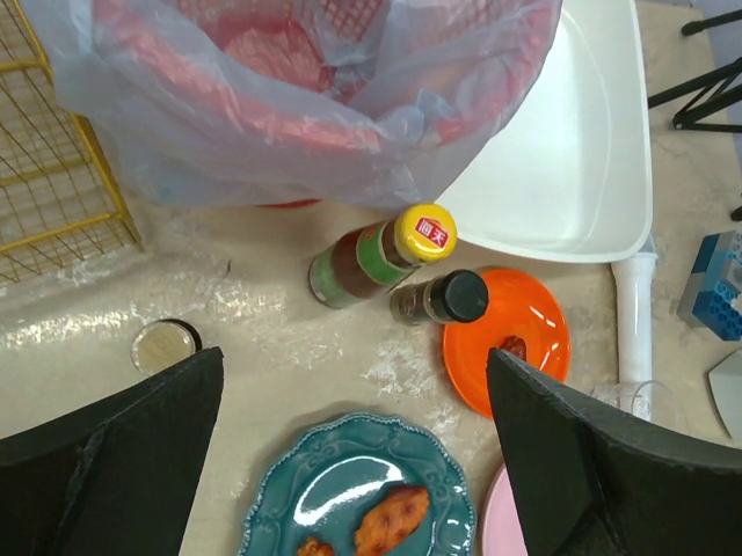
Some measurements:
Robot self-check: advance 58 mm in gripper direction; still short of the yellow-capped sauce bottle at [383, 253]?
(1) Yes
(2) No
1

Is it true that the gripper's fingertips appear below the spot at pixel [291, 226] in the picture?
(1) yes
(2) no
1

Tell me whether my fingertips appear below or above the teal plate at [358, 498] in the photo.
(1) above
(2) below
1

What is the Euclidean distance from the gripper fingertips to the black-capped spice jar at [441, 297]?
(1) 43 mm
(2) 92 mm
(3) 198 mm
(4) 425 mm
3

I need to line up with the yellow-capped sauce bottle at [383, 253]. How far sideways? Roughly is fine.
12 mm right.

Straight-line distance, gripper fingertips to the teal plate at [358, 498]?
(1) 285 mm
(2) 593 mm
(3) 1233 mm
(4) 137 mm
1

